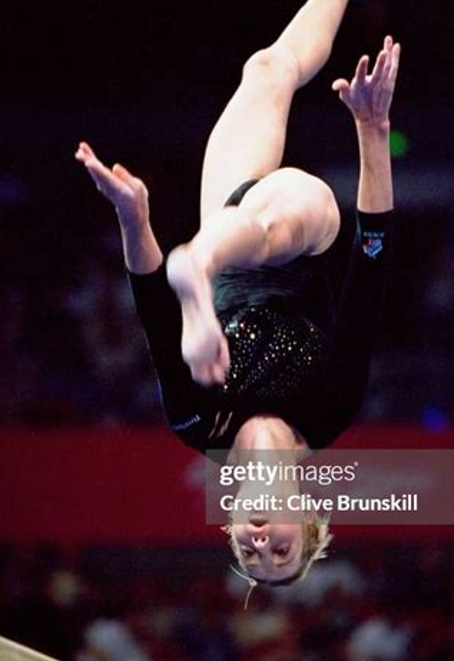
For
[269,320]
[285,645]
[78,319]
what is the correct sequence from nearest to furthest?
[269,320]
[285,645]
[78,319]

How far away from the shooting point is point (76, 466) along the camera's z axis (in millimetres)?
14206

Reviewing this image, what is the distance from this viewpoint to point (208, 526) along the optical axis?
14223 millimetres

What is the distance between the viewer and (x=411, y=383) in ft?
51.1

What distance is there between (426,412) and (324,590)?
1.65m

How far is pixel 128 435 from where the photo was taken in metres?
14.3

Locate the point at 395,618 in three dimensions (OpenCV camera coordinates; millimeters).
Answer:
(744, 1267, 13543)

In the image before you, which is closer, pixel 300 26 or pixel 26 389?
pixel 300 26

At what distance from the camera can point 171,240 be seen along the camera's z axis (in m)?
16.5

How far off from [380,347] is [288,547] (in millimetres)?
9249

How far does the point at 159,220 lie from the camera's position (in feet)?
56.5

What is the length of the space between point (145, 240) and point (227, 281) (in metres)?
0.73

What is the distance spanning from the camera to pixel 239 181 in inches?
327

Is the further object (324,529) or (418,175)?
(418,175)

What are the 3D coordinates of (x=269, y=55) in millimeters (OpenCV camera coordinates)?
(122, -782, 8755)

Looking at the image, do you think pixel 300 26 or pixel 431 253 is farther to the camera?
pixel 431 253

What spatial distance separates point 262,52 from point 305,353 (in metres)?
1.55

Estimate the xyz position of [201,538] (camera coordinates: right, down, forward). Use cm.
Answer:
(-12, 96, 1428)

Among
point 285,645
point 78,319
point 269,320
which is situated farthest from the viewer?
point 78,319

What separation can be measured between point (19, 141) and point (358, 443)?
437 cm

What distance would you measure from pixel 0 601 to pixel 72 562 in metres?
0.79

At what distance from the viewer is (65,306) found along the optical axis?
1635cm

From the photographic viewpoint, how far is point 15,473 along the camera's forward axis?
14124mm
